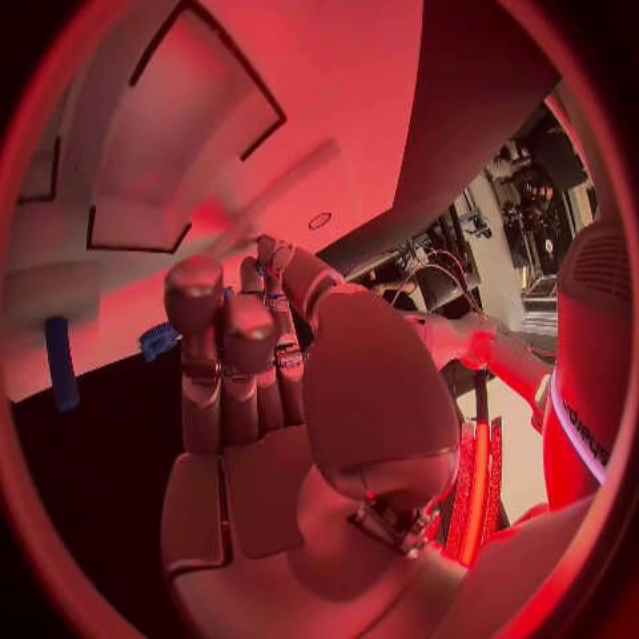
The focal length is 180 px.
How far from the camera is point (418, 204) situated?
0.248m

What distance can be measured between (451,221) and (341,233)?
51.1 centimetres

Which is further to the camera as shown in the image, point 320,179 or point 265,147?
point 320,179

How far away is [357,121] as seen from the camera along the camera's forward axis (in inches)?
2.78

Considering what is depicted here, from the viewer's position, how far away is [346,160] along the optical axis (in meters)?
0.096

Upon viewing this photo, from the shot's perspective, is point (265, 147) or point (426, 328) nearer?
point (265, 147)

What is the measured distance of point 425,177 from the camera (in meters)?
0.164

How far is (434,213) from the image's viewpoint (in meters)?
0.351

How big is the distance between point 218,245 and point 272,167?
5.9cm

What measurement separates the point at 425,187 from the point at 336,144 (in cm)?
18.5

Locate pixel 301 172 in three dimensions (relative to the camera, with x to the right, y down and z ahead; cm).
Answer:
(-0.8, -6.6, 8.9)

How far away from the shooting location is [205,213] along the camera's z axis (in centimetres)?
7.7

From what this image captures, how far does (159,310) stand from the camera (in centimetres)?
13.4

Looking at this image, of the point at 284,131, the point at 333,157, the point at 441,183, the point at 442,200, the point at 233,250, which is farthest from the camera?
the point at 442,200

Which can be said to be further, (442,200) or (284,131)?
(442,200)

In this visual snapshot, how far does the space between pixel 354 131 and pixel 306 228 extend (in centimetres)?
8.7

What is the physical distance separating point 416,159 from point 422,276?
1.304m

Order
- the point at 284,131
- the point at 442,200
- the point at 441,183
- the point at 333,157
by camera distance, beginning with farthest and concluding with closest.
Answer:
the point at 442,200, the point at 441,183, the point at 333,157, the point at 284,131

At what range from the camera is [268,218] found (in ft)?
0.367

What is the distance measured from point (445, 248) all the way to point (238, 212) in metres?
0.642

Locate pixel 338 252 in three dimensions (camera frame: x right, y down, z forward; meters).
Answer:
(0.042, -0.097, 0.318)

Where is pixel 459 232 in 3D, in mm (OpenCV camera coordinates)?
(477, -229, 456)

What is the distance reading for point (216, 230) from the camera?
94 mm
